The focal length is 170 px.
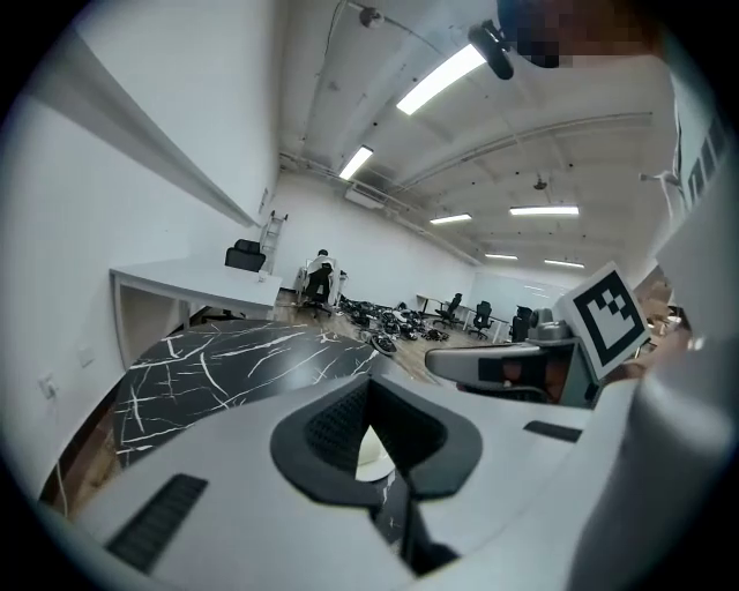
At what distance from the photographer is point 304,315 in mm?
2974

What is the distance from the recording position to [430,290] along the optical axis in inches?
244.02

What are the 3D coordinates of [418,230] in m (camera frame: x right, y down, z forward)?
(1.584, -2.001, 5.280)

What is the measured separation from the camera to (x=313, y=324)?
2.702 m

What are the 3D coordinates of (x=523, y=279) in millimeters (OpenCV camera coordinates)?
(5350, -433, 4834)

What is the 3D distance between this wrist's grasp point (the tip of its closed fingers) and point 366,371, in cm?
47.9

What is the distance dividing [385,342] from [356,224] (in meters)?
3.544

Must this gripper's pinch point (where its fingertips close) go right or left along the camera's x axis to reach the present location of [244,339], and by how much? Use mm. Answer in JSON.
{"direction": "left", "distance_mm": 418}

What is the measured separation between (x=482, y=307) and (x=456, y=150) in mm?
4254

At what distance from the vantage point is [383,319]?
376.7cm

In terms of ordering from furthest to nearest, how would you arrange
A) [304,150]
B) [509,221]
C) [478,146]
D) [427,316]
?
[427,316]
[509,221]
[304,150]
[478,146]

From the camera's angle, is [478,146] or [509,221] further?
[509,221]

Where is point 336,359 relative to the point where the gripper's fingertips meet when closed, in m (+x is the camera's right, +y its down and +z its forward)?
(-0.119, 0.177, 0.454)

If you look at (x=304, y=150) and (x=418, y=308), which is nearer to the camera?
(x=304, y=150)

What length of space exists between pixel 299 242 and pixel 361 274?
195.1 centimetres

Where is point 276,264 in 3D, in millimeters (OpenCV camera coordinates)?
(-2378, -707, 4116)

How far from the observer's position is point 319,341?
661 mm

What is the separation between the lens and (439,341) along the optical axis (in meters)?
3.665

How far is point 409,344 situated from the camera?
9.922 feet

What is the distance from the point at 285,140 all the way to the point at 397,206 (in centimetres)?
339.6

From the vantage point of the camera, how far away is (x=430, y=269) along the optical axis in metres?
6.033

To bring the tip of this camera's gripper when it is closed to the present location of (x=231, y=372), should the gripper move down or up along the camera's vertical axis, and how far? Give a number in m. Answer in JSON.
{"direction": "down", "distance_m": 0.141}

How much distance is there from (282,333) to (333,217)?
4.468 meters

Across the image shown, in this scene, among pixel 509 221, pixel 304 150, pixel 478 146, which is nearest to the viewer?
pixel 478 146

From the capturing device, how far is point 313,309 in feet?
11.433

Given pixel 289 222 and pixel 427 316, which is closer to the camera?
pixel 289 222

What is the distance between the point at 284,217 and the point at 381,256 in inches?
115.56
